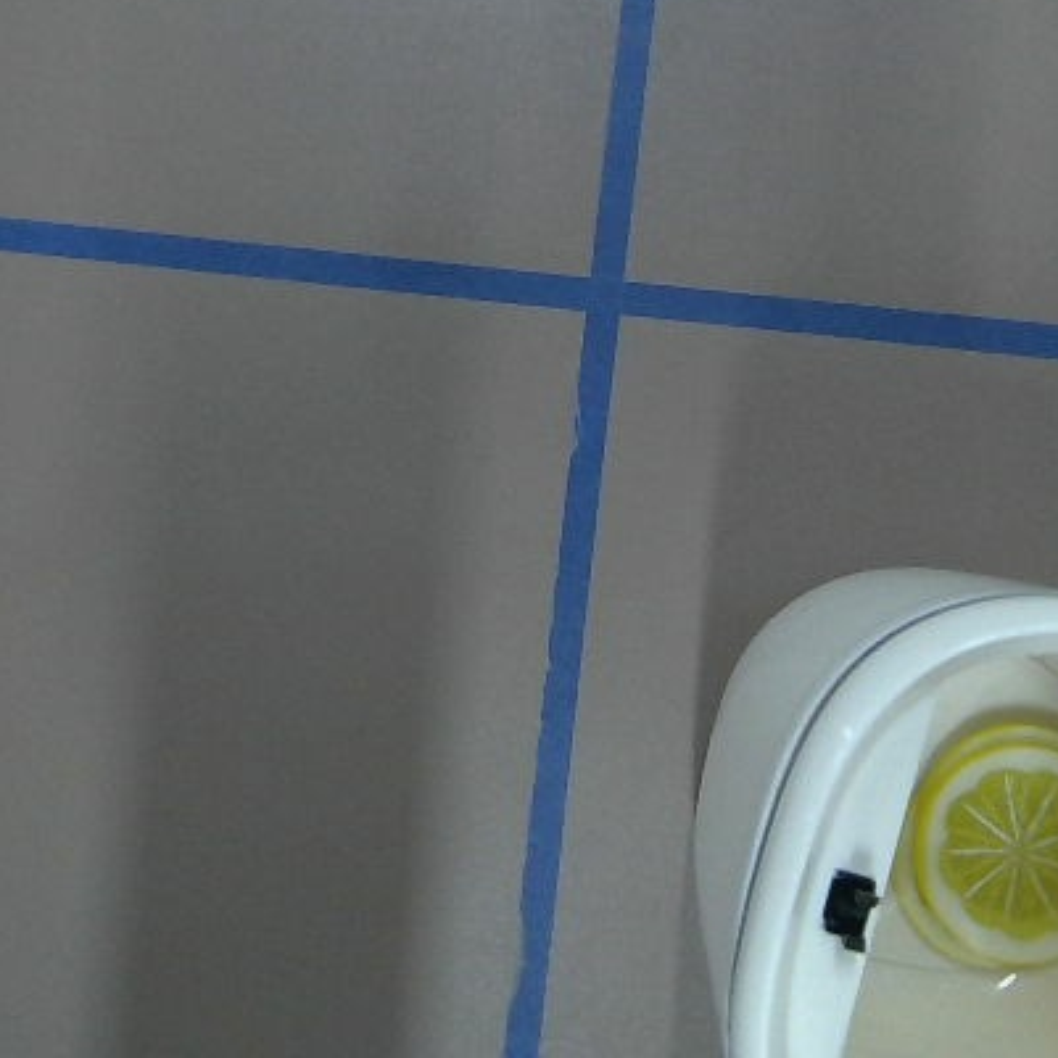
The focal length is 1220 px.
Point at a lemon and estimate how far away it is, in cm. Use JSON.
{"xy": [1022, 842], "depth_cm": 33.6}
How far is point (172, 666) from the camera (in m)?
0.360
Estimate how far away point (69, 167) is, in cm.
36.6
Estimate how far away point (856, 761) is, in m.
0.222
